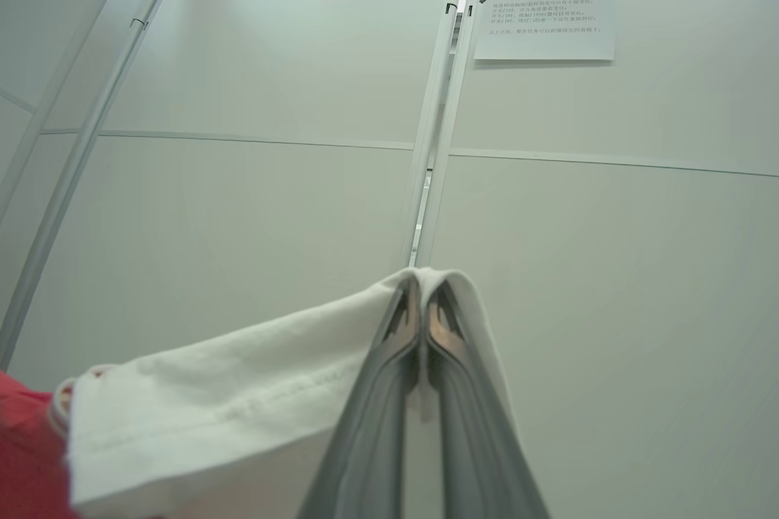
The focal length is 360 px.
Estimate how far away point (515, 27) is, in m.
0.840
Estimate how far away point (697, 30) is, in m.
0.756
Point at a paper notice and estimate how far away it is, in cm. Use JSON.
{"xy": [552, 29], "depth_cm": 82.3}
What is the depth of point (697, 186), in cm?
66.7
